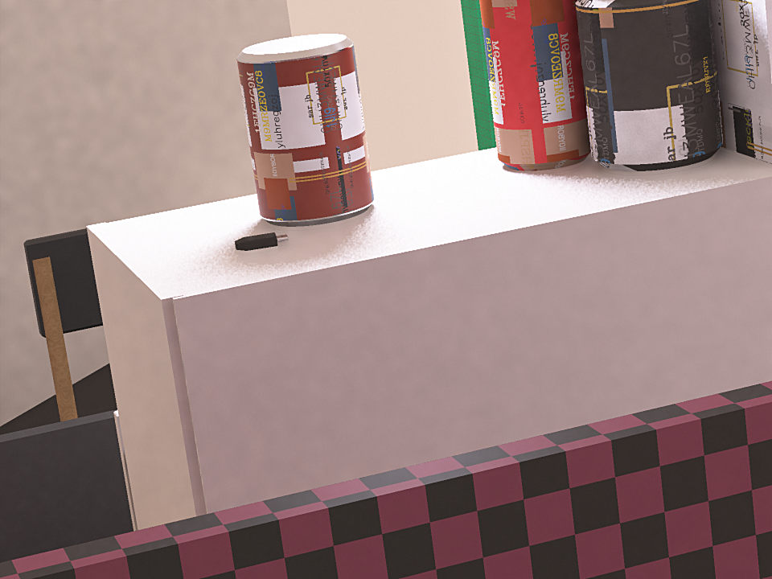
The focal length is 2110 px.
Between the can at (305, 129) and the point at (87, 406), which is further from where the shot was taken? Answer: point at (87, 406)
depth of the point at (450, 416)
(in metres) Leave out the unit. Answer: 1.25
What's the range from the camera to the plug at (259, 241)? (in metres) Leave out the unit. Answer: 1.28
